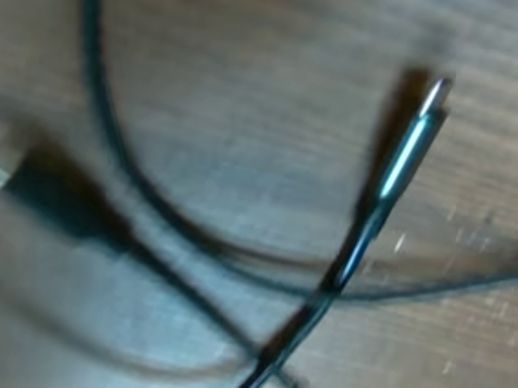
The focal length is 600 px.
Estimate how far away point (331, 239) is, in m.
0.157
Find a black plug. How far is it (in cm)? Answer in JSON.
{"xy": [30, 170], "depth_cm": 14.2}
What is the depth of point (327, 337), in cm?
17.5
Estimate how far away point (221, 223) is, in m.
0.156
